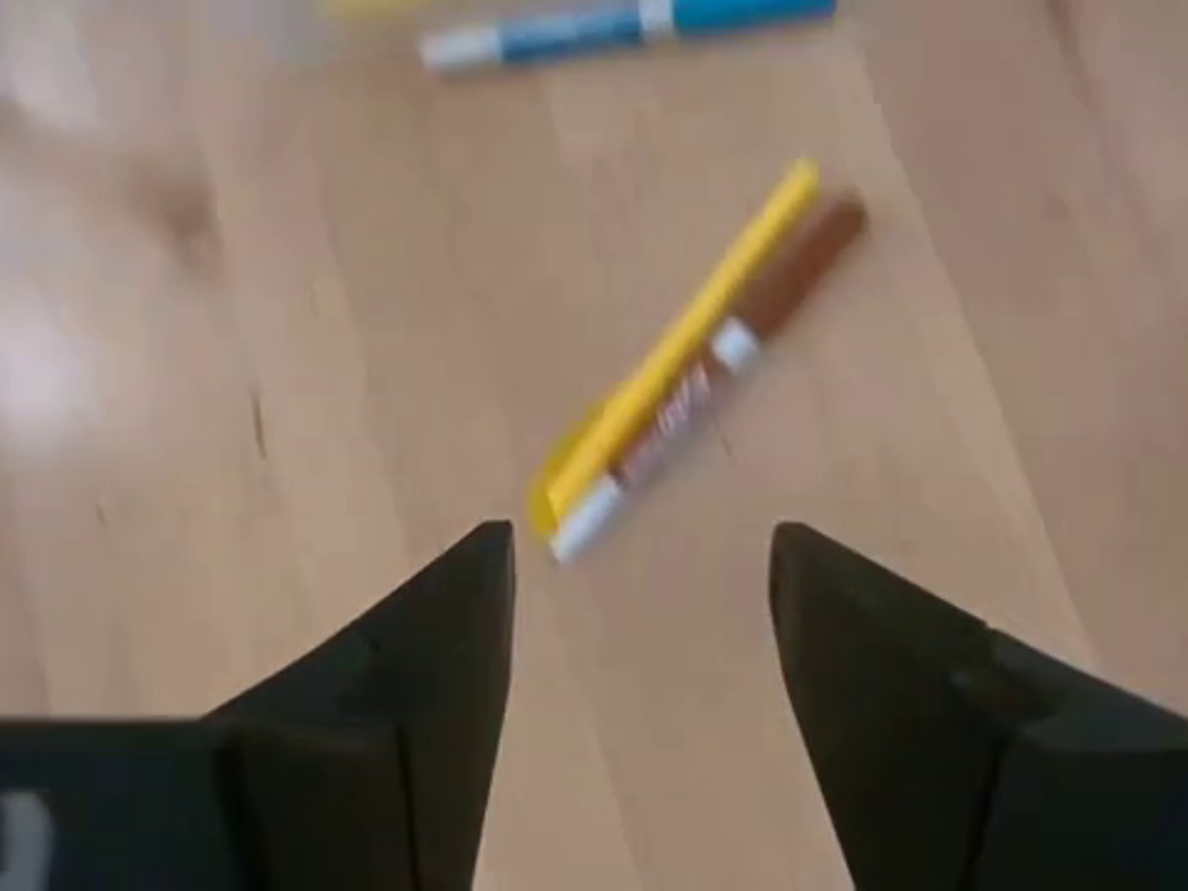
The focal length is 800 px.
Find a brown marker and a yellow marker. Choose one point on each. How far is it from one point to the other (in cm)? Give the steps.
Brown marker: pixel (775, 295), depth ≈ 23.2 cm
Yellow marker: pixel (577, 461), depth ≈ 24.9 cm
Difference in the image plane ≈ 7.5 cm
Depth difference = 24.9 − 23.2 = 1.7 cm
Total distance = √(difference in the image plane² + depth difference²) = √(7.5² + 1.7²) = 7.7 cm
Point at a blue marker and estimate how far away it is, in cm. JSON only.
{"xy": [540, 38], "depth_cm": 26.4}
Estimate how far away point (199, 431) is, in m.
0.312
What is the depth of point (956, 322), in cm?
22.3
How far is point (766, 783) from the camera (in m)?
0.232
